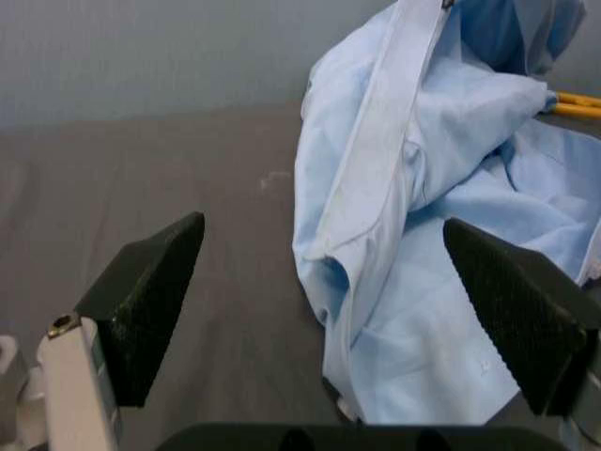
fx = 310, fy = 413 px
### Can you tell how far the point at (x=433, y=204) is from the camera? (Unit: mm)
The point at (x=433, y=204) sits about 243 mm away.

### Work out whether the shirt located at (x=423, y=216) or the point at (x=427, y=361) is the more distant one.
The farther one is the shirt located at (x=423, y=216).

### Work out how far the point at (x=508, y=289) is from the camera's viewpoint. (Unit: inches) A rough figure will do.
4 in from the camera.

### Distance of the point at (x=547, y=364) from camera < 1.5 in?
no

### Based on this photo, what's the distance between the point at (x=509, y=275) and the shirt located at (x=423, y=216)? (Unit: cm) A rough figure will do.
Straight line: 15 cm.

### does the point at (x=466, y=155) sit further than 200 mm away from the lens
yes

